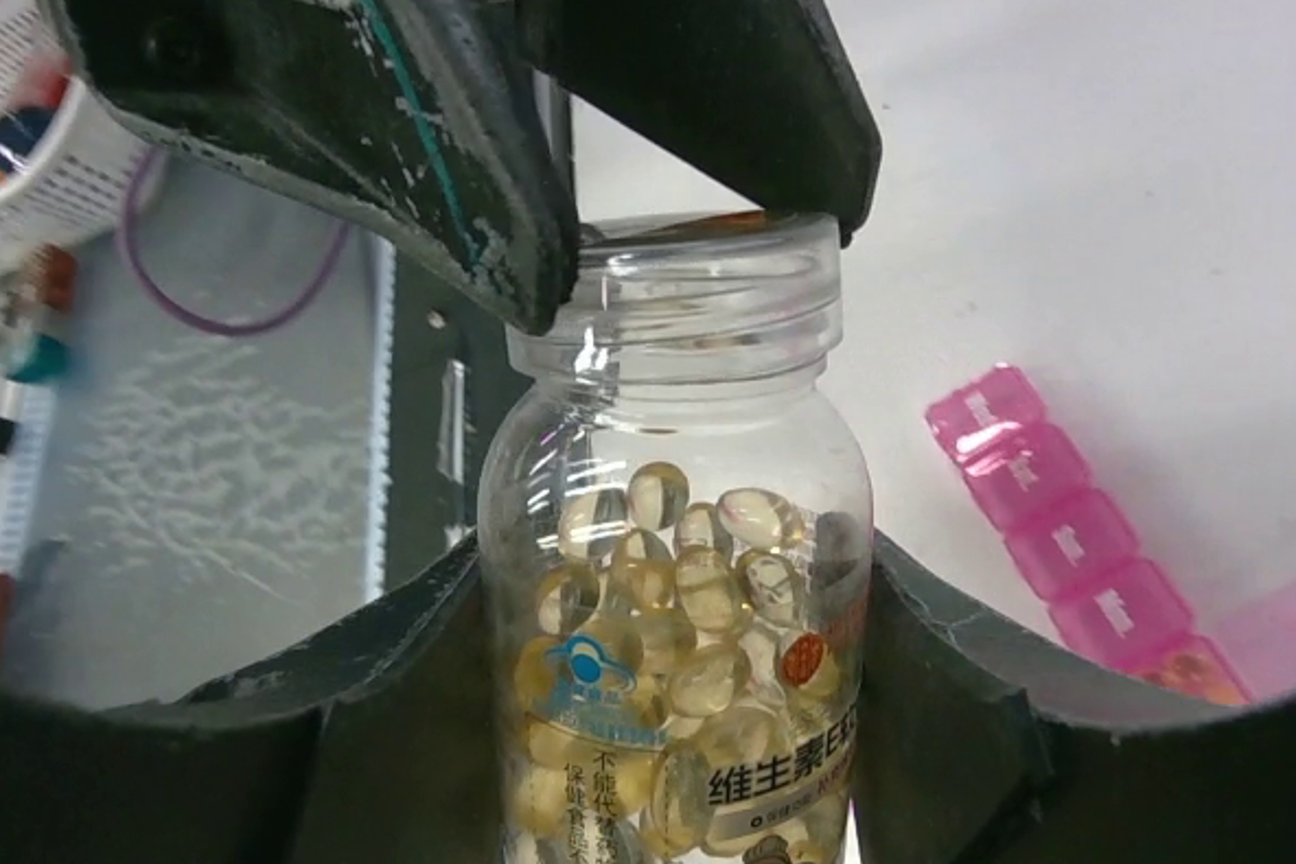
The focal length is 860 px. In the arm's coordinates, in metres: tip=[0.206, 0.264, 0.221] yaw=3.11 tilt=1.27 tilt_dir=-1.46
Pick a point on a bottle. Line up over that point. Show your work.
Bottle: pixel (677, 521)
Where the gripper would land: (902, 642)
Gap right in the picture: about 0.024 m (measured parallel to the ground, though from here the point appears left of the landing spot)
Gap up in the picture: about -0.015 m (measured parallel to the ground, though from here the point appears above the landing spot)
Picture right, in the arm's axes = (cos(yaw), sin(yaw)) = (cos(3.11), sin(3.11)) = (-1.000, 0.032)
Picture up, in the arm's axes = (-sin(yaw), cos(yaw)) = (-0.032, -1.000)
Move = gap right * picture right + gap up * picture up = 0.024 * (-1.000, 0.032) + (-0.015) * (-0.032, -1.000) = (-0.024, 0.016) m
New position = tip + move = (0.206, 0.264) + (-0.024, 0.016) = (0.182, 0.280) m
Distance to move = sqrt((-0.024)^2 + 0.016^2) = 0.029 m
Lined up to begin with (within 0.02 m)? 0.029 >= 0.02, so no
